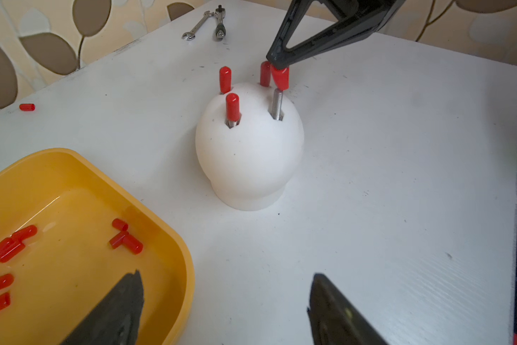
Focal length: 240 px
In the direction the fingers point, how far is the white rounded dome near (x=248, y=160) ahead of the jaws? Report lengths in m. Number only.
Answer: 0.125
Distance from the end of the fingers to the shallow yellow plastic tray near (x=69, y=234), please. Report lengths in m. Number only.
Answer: 0.251
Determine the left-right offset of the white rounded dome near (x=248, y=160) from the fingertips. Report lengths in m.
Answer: right: 0.021
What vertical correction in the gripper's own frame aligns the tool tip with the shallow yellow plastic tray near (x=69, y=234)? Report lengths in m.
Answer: down: 0.113
